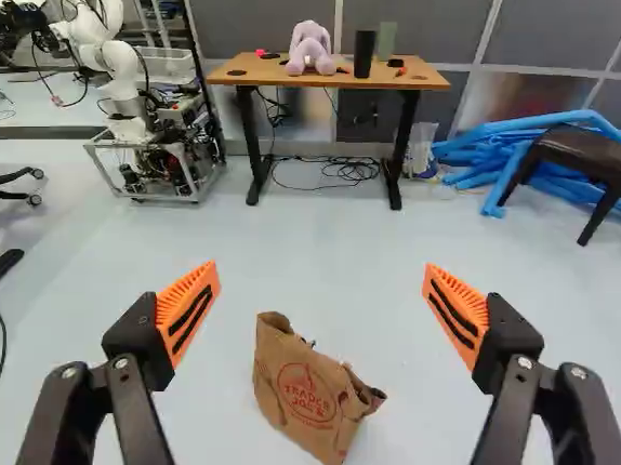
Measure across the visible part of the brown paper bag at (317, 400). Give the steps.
Real size ≈ 32.7 cm
Endpoints: (254, 352), (356, 431)
Apparent size = √((356 - 254)² + (431 - 352)²) = 129 px
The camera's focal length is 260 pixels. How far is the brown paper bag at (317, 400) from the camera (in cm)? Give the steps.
Depth = focal length · real size / apparent size = 260 · 32.7 / 129 = 65.9 cm
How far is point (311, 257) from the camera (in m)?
1.284
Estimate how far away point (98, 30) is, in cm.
100.5
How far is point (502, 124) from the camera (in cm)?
153.0
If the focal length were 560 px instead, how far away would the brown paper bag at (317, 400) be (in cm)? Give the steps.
Depth = focal length · real size / apparent size = 560 · 32.7 / 129 = 142.0 cm
